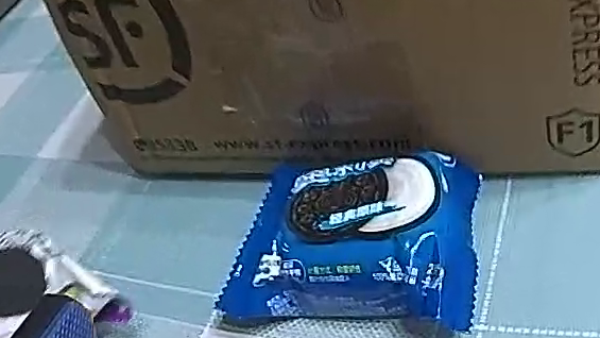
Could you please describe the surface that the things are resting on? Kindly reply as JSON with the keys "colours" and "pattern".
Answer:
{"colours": ["pale blue-green", "white"], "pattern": "checked"}
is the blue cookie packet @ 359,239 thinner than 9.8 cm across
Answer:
Yes
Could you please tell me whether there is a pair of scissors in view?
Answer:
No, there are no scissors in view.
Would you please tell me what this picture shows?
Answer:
A blue packet with a picture of a dark sandwich cookie lies in front of a brown cardboard shipping box on a checked surface, with a partly visible shiny object at the lower left.
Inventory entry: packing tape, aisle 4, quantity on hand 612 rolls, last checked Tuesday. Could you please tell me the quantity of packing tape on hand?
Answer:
612 rolls.
